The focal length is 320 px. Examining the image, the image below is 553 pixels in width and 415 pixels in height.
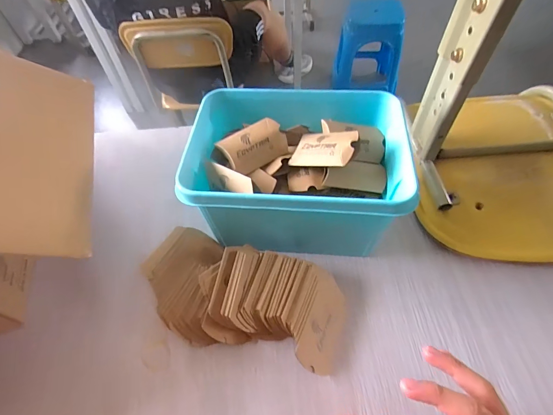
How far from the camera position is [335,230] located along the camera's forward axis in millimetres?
434

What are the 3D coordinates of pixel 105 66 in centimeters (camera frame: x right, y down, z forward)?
(-90.3, -74.4, 167.4)

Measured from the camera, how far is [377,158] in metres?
0.426

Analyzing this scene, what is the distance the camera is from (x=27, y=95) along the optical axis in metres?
0.454

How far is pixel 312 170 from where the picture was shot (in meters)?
0.414

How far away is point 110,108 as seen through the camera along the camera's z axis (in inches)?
78.18

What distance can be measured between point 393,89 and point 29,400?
5.942ft

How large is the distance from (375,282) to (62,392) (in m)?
0.431

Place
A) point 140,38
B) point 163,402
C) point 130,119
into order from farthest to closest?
point 130,119, point 140,38, point 163,402

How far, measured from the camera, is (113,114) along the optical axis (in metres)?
1.967

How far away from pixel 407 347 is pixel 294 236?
0.200m

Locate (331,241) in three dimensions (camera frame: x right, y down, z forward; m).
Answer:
(0.078, 0.048, 0.449)

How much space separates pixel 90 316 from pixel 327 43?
249.6 cm

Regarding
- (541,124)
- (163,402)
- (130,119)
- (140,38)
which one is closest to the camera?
(163,402)

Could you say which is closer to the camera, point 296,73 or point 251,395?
point 251,395

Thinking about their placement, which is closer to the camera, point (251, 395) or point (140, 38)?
point (251, 395)

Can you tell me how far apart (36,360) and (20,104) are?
0.350 meters

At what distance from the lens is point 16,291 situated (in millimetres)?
437

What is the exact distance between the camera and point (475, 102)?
0.717m

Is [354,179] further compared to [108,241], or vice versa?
[108,241]

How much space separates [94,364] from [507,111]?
2.749 ft

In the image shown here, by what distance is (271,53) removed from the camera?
1.836 m

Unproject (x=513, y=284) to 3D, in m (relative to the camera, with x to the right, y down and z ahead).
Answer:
(0.315, 0.102, 0.420)
